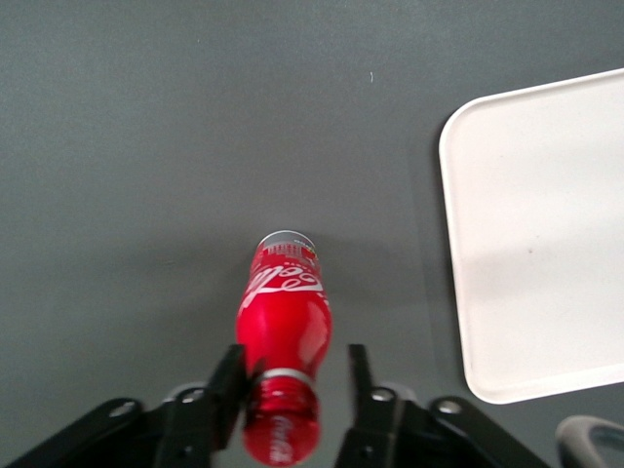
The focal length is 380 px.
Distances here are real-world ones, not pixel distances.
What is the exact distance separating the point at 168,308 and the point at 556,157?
33.4cm

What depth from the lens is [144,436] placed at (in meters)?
0.097

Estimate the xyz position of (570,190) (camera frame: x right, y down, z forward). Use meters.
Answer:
(0.203, -0.035, 0.297)

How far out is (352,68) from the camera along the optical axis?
27.1cm

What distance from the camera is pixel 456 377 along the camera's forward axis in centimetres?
33.6

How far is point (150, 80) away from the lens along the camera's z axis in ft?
0.878

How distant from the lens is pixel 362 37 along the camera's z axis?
266 mm

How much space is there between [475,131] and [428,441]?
0.247 metres

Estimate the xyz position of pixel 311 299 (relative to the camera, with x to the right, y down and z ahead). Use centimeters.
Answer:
(-0.2, 3.0, 17.5)

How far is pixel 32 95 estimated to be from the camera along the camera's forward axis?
26.7 centimetres

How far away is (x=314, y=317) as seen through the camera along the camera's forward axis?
0.167m

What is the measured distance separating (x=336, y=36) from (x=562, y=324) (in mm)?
303

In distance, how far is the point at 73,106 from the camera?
0.270m

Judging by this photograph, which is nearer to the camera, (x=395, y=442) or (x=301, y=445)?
(x=395, y=442)

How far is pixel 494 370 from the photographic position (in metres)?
0.335

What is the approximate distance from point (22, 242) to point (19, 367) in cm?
11.3

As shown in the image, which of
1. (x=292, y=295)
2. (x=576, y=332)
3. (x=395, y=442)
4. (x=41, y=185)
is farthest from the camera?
(x=576, y=332)

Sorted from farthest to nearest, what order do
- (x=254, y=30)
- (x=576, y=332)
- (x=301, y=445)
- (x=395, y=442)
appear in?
(x=576, y=332) → (x=254, y=30) → (x=301, y=445) → (x=395, y=442)

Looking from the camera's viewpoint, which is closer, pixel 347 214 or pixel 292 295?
pixel 292 295

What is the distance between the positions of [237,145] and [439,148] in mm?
153

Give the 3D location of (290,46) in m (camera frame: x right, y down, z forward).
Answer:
(-0.019, -0.134, 0.265)

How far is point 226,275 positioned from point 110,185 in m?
0.112

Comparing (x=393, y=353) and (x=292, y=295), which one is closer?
(x=292, y=295)
